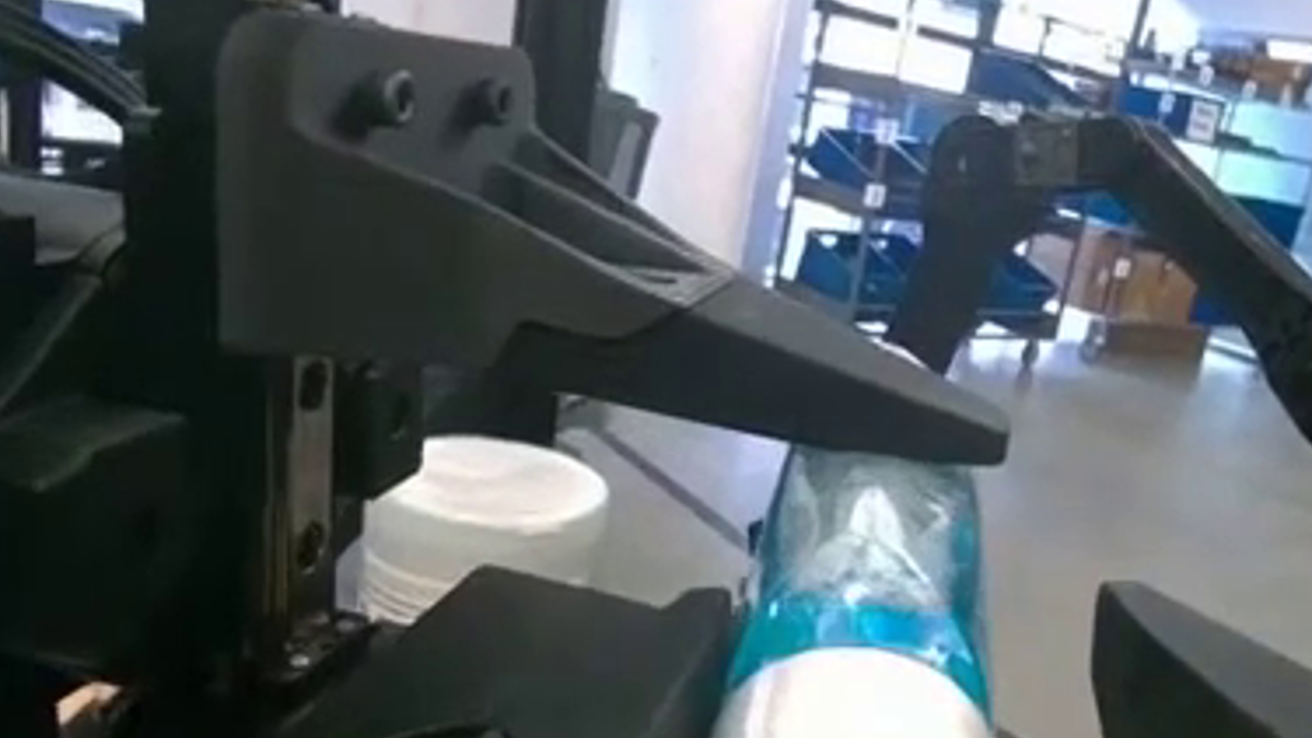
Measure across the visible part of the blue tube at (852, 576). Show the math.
Actual span ≈ 2.0 cm
Endpoints: (756, 566), (982, 591)
Span in the image = √((982 − 756)² + (591 − 566)²) = 227 px
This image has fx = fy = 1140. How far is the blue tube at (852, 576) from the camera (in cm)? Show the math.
Distance from the camera = focal length × actual span / span in the image = 1140 × 2.0 / 227 = 10.0 cm
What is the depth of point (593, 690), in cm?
8.1
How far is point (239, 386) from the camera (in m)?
0.127
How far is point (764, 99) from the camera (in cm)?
450.3
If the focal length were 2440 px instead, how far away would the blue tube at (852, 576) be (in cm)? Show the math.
Distance from the camera = focal length × actual span / span in the image = 2440 × 2.0 / 227 = 21.5 cm
